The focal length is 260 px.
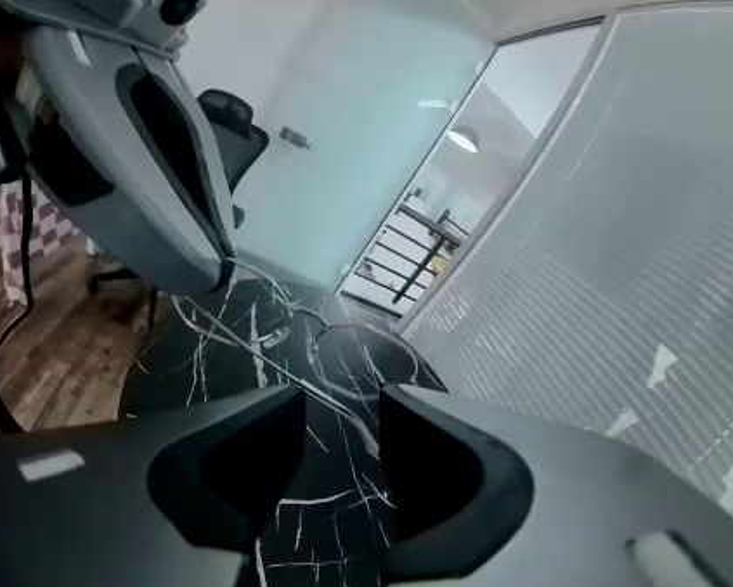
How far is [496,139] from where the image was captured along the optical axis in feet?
6.54

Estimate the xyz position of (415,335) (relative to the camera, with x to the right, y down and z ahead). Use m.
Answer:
(0.204, 0.176, 1.103)

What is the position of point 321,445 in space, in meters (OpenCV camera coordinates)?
(-0.076, 0.271, 0.435)

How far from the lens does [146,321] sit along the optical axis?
103.0 centimetres

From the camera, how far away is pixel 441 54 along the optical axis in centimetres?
122.3

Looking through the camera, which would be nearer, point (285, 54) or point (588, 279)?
point (588, 279)

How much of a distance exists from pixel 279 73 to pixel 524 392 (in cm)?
186.9

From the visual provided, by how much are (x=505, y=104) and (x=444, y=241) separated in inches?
50.66

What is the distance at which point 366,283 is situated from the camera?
253.2cm

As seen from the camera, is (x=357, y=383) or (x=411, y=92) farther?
(x=411, y=92)

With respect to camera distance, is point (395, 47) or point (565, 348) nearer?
point (565, 348)

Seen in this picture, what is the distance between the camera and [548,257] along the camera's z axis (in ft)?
2.33

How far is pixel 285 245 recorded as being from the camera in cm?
179.1

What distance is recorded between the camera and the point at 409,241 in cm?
232.3

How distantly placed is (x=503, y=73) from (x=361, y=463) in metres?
2.28

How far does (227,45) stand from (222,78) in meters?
0.21

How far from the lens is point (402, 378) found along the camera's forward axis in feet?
2.35

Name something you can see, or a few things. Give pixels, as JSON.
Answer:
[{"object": "glasses", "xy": [304, 381]}]
